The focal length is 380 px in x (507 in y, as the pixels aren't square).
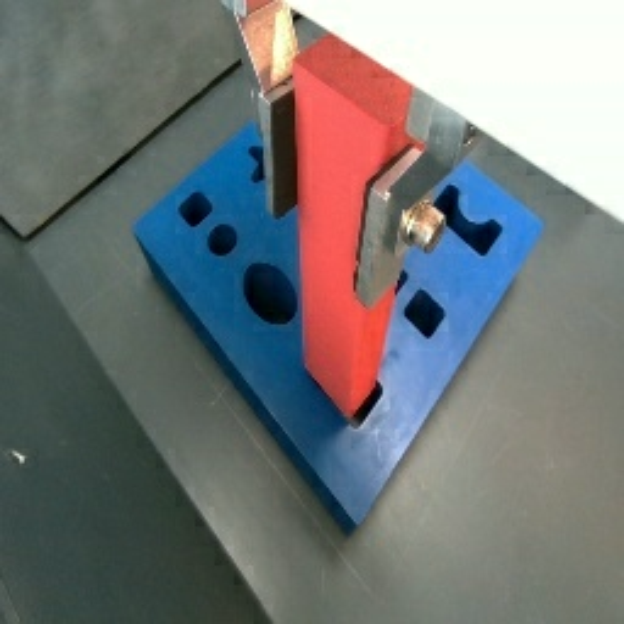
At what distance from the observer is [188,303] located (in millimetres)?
267

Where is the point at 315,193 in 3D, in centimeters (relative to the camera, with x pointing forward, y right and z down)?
(15.0, 0.4, -3.6)

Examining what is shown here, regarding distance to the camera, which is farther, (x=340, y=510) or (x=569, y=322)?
(x=569, y=322)

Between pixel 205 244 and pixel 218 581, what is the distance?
0.560 ft

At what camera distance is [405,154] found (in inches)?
4.55

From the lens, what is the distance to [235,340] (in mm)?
256

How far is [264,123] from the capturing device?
137 mm

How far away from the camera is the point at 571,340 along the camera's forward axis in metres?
0.315

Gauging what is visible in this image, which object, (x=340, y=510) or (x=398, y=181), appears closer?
(x=398, y=181)

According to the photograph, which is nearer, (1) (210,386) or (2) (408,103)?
(2) (408,103)

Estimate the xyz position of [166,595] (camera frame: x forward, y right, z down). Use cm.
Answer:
(17.8, -6.5, 10.0)

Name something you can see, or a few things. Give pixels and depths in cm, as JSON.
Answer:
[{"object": "blue board", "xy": [220, 196], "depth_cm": 30.4}]

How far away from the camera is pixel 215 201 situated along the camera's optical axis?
0.302 metres

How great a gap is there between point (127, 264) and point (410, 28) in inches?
12.55

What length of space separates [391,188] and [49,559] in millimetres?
157

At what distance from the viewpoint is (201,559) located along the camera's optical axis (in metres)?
0.225

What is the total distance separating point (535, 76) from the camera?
0.063m

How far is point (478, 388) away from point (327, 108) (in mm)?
237
